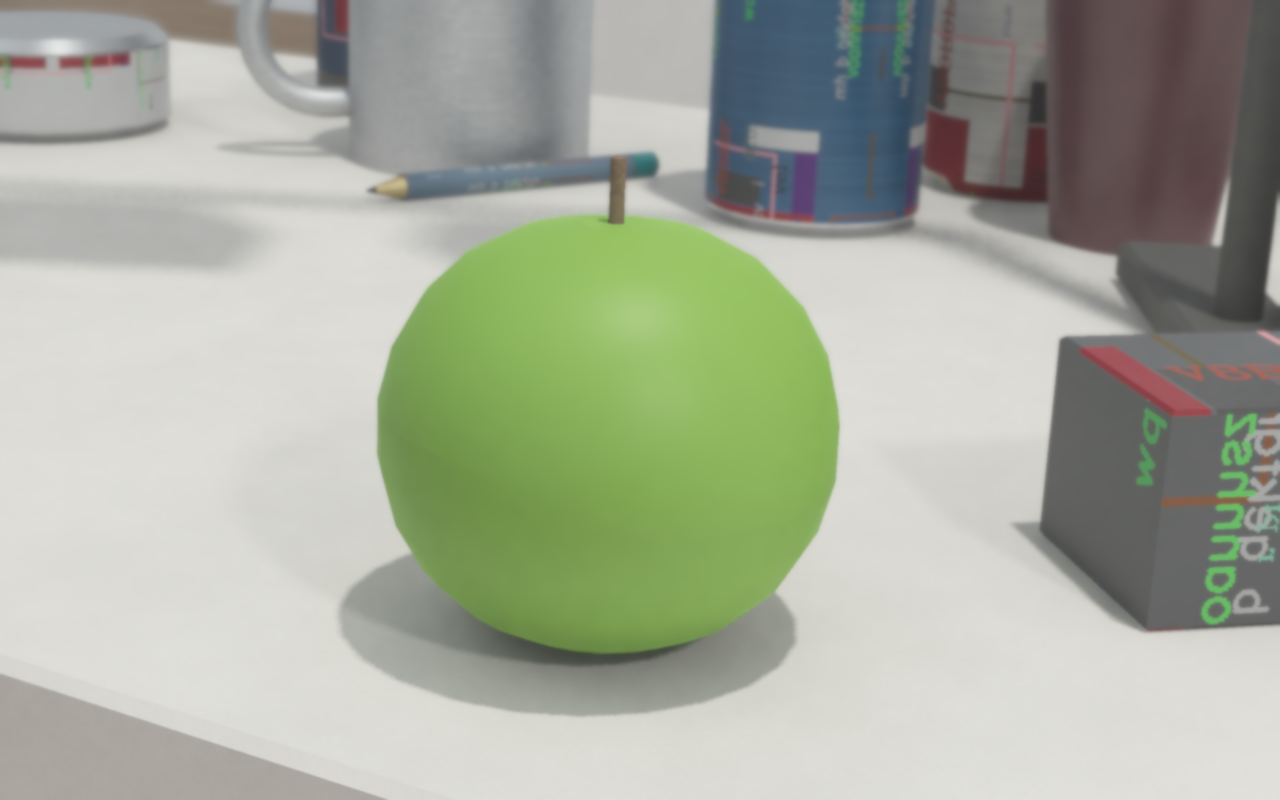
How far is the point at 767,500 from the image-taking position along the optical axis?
0.30 metres

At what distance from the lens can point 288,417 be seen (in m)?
0.44

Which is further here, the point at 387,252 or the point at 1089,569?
the point at 387,252

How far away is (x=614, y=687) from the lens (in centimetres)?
31.9

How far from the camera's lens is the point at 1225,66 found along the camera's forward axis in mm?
592

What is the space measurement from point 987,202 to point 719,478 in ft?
1.31

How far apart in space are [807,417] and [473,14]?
37.9 centimetres

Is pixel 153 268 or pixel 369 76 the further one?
pixel 369 76

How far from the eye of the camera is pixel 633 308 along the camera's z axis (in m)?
0.30

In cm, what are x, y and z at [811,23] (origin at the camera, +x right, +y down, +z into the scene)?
(4.9, -10.8, 59.8)

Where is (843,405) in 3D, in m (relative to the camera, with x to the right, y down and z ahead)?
(0.045, 0.001, 0.462)

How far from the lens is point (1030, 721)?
31.4cm

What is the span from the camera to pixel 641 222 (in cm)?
32.2

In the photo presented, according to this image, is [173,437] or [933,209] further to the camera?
[933,209]

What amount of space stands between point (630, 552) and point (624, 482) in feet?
0.04

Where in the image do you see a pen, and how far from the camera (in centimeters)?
[513,176], 66.2 centimeters

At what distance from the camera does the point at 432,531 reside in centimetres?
31.0

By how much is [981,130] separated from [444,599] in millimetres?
374
